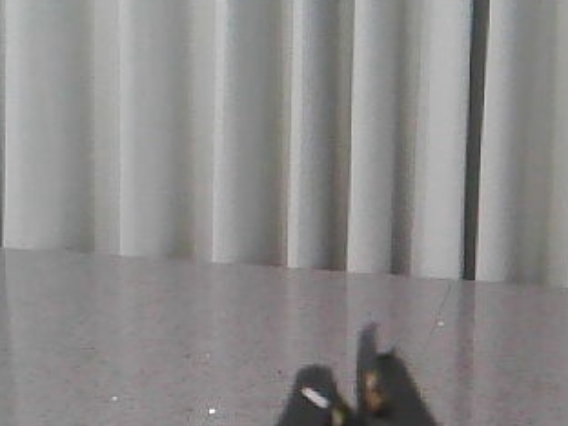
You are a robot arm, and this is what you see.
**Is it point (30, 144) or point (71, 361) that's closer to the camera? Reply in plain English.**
The nearer one is point (71, 361).

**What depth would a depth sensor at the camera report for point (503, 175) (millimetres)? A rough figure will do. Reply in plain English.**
1120 millimeters from the camera.

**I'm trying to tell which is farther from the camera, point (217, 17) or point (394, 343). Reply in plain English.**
Point (217, 17) is further.

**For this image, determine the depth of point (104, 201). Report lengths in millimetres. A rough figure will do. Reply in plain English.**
1309 millimeters, roughly.

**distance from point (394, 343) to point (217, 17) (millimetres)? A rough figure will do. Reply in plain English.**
They're about 518 millimeters apart.

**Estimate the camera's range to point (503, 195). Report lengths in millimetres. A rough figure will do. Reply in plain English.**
It's about 1125 millimeters away.

